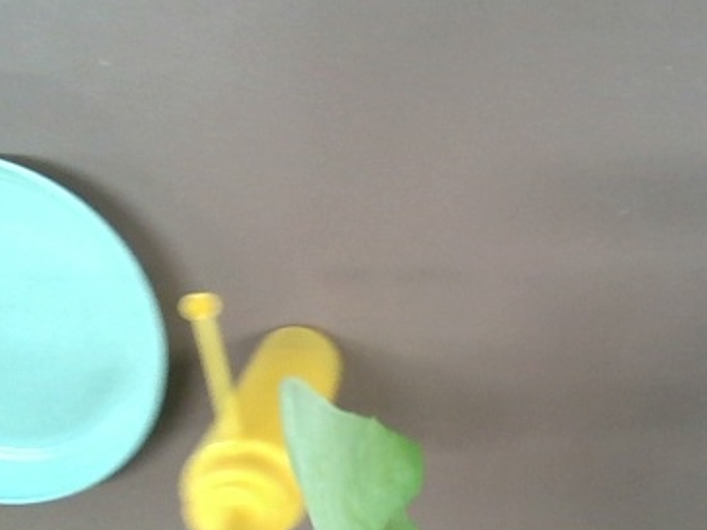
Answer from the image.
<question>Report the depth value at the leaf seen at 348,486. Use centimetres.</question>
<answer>15.0</answer>
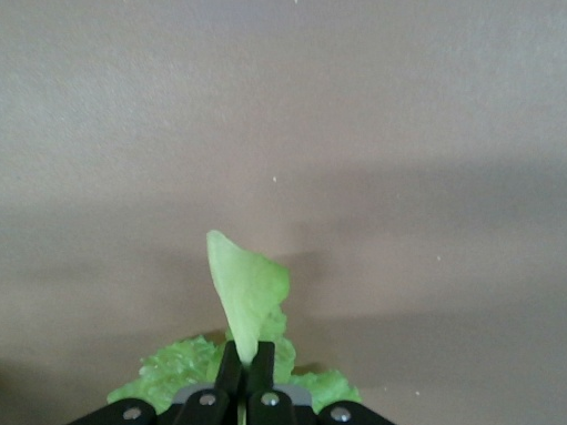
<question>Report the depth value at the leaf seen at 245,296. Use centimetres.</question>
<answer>16.8</answer>
